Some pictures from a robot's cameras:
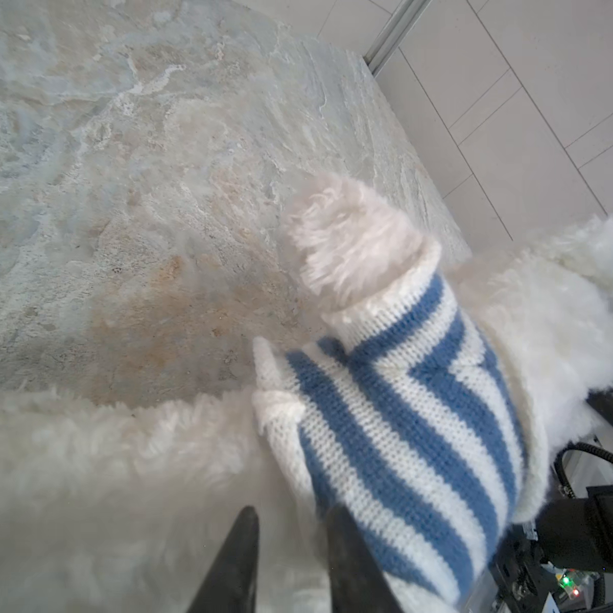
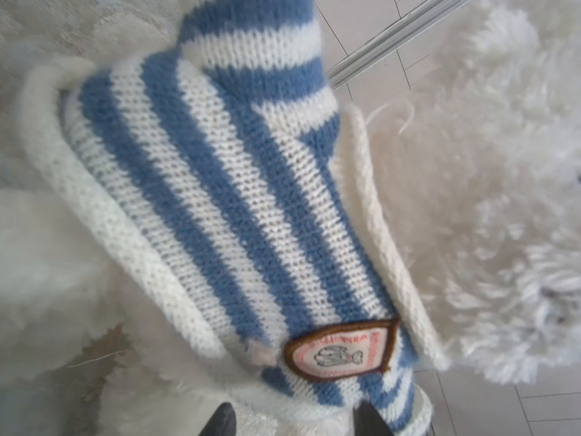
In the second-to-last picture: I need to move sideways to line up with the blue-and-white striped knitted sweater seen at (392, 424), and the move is 0.031 m to the right.
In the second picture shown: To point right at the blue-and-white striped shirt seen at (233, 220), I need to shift 0.015 m to the left and 0.058 m up.
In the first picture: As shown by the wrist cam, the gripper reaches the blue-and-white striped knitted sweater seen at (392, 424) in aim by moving up.
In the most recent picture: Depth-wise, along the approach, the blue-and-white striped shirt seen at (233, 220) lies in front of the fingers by 0.012 m.
